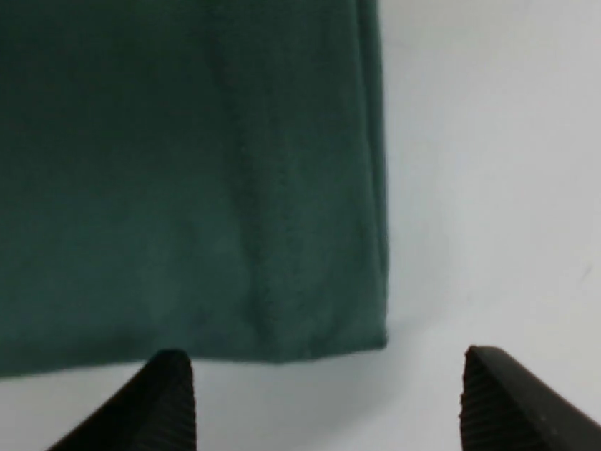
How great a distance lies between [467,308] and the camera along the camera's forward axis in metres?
0.135

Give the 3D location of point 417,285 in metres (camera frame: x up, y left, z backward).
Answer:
(-0.012, -0.024, -0.132)

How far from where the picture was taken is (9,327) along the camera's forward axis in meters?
0.135

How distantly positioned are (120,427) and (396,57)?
73 millimetres

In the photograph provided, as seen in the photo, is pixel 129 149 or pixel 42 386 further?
pixel 42 386

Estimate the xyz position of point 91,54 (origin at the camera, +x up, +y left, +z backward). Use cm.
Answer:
(2.9, 3.5, -11.0)

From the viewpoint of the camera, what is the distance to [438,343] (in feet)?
0.457

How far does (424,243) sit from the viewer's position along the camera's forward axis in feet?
0.420

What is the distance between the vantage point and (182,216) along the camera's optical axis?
0.124 meters

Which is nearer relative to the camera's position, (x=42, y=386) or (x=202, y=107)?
(x=202, y=107)

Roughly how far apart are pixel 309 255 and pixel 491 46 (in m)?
0.051

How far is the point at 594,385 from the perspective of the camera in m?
0.146

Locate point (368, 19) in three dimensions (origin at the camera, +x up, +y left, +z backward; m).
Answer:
(0.034, -0.011, -0.107)

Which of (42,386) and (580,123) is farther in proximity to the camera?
(42,386)

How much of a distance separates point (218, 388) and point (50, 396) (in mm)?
37

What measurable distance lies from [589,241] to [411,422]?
0.057 meters

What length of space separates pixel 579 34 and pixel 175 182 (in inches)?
2.97

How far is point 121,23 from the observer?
0.353 ft

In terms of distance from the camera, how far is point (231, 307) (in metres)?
0.134

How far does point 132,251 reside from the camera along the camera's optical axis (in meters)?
0.128

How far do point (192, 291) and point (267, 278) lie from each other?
0.051 ft
